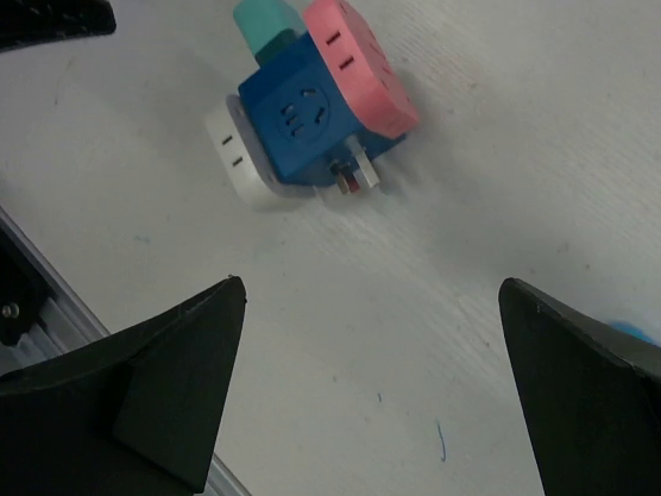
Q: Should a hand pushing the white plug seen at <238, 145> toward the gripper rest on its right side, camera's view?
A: no
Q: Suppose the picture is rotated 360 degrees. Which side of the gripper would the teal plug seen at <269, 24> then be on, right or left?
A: left
